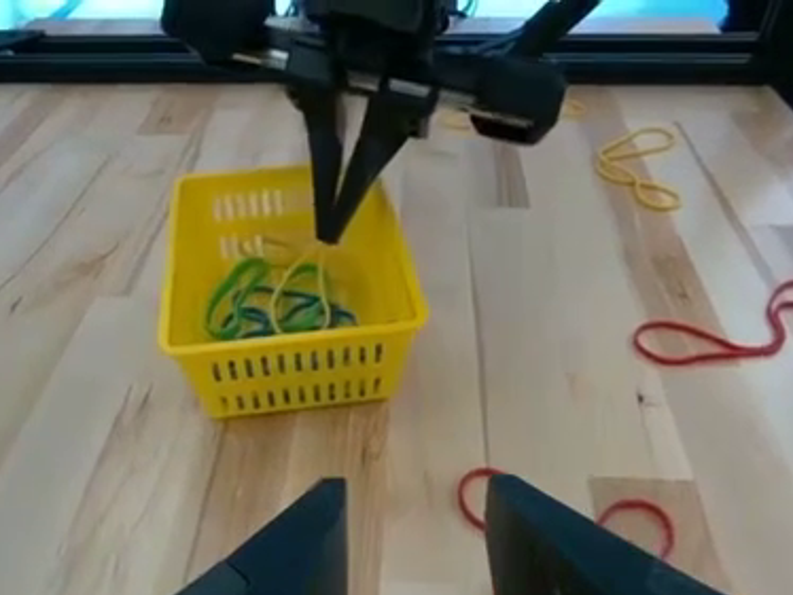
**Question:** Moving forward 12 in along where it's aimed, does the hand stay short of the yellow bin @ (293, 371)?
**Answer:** Nope.

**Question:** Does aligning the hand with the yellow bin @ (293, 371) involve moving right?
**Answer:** Nope.

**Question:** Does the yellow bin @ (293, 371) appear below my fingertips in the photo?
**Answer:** Nope.

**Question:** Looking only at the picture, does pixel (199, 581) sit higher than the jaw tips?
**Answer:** Nope.

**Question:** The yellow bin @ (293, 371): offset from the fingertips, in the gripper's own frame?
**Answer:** Left by 1.6 in, down by 1.6 in and forward by 7.5 in.

